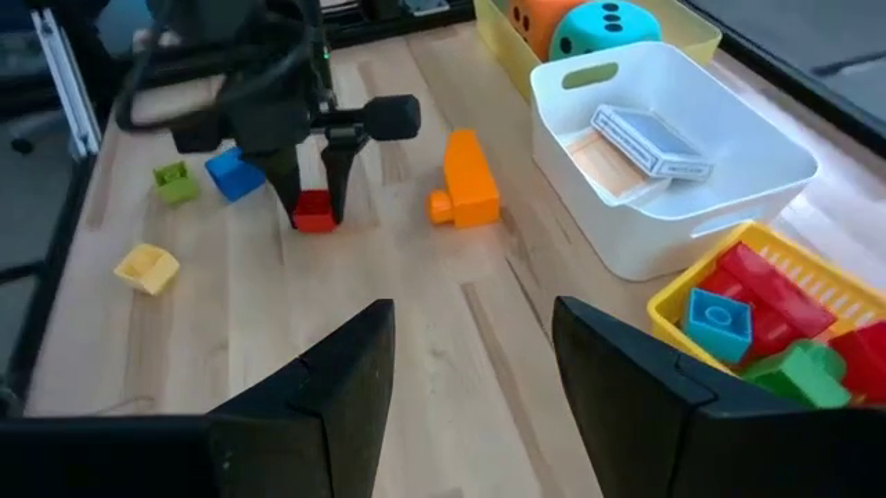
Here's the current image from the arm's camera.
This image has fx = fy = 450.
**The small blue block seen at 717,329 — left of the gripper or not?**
No

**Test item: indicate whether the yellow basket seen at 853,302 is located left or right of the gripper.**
Right

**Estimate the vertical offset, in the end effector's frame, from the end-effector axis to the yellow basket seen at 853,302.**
Down: 70 millimeters

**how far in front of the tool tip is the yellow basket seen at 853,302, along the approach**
144 millimeters

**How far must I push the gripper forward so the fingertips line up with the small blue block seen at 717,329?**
120 millimeters

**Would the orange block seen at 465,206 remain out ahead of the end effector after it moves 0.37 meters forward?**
No

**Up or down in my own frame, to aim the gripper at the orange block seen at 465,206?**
Down

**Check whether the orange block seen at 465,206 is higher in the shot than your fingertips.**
Yes

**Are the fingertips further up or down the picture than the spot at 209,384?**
Up

